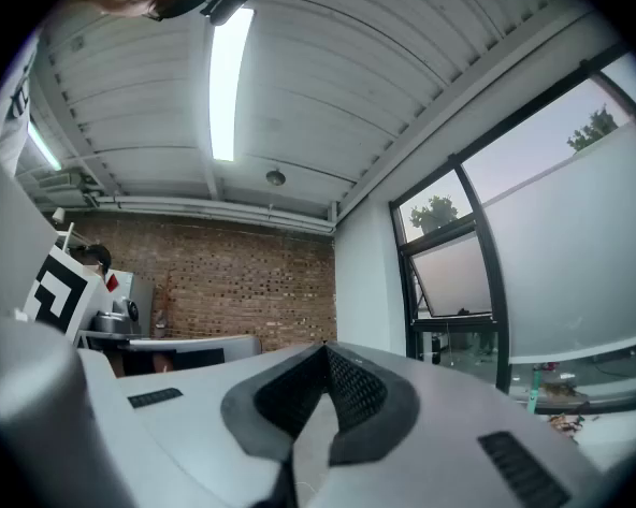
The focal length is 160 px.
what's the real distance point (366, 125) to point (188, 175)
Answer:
Approx. 222 cm
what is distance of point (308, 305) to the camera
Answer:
Approx. 230 cm
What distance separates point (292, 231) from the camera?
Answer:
Approx. 258 cm
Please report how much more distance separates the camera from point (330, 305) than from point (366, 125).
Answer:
Approx. 113 cm
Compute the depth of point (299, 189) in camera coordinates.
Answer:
Approx. 221 cm
